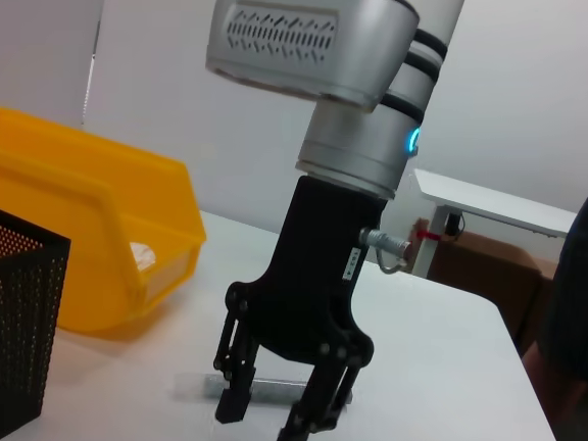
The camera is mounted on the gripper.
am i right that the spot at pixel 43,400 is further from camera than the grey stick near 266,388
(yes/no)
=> No
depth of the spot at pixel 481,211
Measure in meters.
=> 1.956
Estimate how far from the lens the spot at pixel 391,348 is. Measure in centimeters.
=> 57.2
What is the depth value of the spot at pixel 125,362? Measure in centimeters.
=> 42.9
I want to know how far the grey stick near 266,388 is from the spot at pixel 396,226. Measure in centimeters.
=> 254.8
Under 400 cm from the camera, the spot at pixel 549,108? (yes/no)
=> Yes
